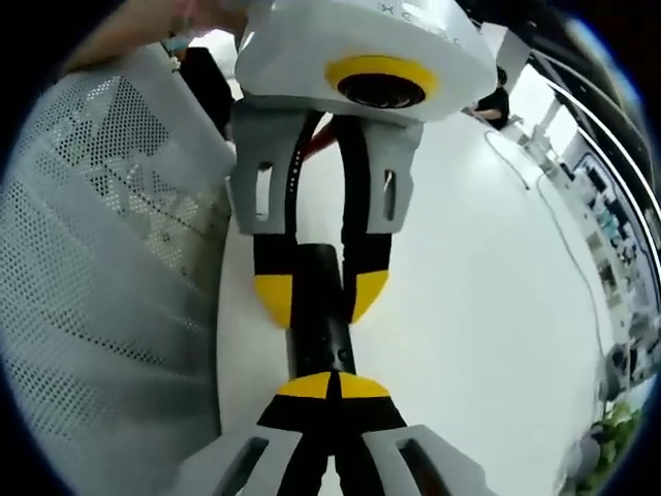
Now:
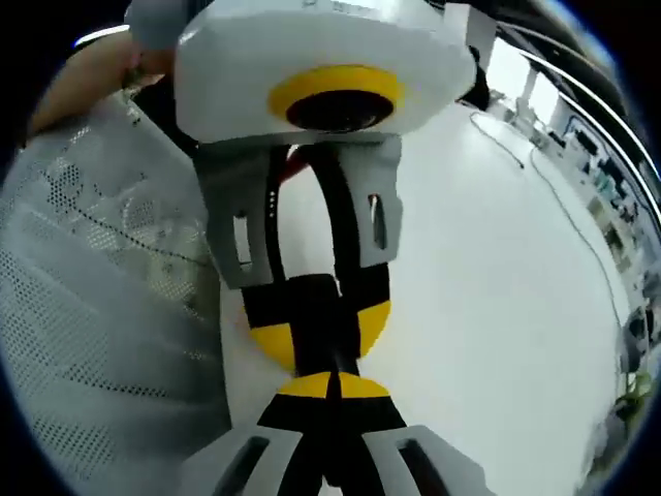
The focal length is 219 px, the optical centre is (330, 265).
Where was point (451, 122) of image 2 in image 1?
[466, 134]
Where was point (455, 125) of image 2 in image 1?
[469, 138]
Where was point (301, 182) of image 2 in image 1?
[316, 162]
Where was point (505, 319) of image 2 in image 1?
[492, 321]
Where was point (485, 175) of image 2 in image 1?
[491, 188]
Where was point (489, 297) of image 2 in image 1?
[479, 297]
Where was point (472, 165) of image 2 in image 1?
[479, 178]
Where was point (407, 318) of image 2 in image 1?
[402, 301]
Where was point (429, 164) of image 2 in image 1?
[439, 168]
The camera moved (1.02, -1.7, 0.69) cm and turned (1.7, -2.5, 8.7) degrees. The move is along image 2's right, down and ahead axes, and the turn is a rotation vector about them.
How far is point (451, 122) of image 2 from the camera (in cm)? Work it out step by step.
Match in image 1: (466, 134)
Lens distortion: too large to triangulate
Depth ≈ 42.0 cm
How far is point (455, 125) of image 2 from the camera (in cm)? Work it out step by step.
Match in image 1: (469, 138)
Lens distortion: too large to triangulate
Depth ≈ 41.2 cm
